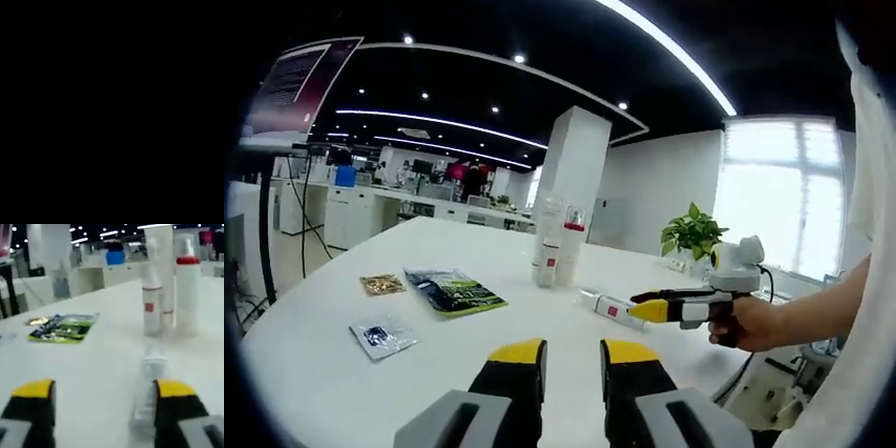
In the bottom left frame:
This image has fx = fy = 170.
- Could you estimate how far the spot at pixel (50, 244) is from the camera (centimeters)?
- 386.5 centimeters
- Could you estimate how far the spot at pixel (59, 390) is from the camera (centimeters)?
- 19.4 centimeters
- Could you estimate how far the spot at pixel (103, 371) is from the camera (centimeters)?
- 22.4 centimeters
